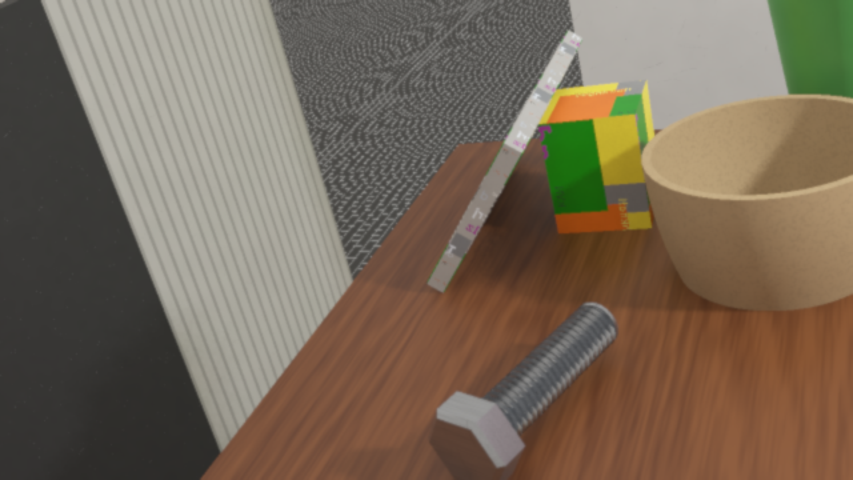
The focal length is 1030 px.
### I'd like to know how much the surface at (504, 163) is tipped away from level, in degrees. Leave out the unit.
90

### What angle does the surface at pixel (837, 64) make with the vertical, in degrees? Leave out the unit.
7

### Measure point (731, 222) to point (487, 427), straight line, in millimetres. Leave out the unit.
131

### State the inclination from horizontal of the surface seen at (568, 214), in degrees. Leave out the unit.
90

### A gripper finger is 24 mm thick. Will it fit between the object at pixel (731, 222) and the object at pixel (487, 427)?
Yes

